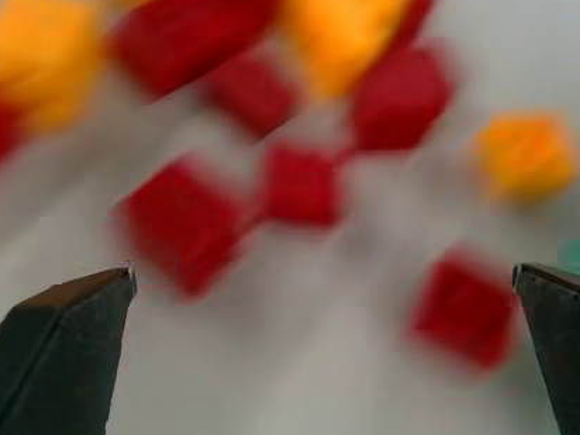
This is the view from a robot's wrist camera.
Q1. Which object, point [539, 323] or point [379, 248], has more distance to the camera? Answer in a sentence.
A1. It would be point [379, 248].

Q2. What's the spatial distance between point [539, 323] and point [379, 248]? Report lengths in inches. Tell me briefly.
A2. approx 4.1 inches

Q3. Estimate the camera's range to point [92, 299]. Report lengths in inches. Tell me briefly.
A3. Roughly 3.3 inches.

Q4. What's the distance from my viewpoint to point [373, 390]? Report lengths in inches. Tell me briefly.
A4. 6.7 inches from the camera.

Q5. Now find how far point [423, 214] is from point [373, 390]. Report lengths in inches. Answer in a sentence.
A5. My estimate is 2.7 inches.

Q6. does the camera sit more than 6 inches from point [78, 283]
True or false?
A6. false

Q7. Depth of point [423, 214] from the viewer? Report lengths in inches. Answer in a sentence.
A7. Its depth is about 8.1 inches.

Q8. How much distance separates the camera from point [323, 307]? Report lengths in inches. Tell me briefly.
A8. 7.2 inches, roughly.

